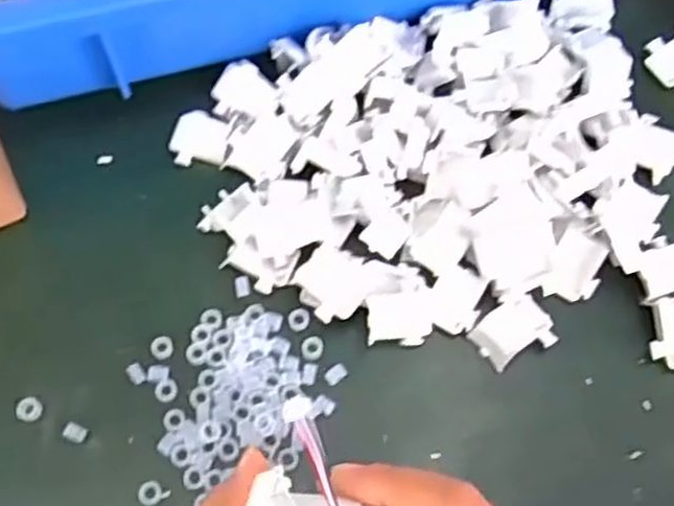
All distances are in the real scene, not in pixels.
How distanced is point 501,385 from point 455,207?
0.08m

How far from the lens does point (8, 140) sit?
38.2 centimetres

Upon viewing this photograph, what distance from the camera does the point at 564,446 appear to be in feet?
1.09

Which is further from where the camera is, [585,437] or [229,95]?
[229,95]

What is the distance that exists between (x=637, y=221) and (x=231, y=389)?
0.669 ft

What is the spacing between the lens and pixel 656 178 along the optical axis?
381 millimetres

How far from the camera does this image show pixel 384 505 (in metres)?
0.25

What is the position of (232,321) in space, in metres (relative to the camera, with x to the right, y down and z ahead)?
(-0.048, 0.031, 0.345)

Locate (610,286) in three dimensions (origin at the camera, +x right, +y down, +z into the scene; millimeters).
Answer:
(125, 15, 351)

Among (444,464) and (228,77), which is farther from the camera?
(228,77)

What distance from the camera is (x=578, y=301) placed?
0.35 metres

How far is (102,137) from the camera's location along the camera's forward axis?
1.263 feet

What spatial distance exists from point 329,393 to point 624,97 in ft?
0.72

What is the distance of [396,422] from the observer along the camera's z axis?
1.086 ft

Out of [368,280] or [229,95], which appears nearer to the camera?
[368,280]

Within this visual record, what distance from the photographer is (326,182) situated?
366 millimetres

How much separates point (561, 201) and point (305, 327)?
133 millimetres

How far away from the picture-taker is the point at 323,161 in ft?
1.21

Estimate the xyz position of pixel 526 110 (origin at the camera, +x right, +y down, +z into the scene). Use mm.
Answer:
(93, -70, 374)

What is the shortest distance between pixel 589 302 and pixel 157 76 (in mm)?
238

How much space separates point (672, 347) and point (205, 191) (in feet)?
0.74
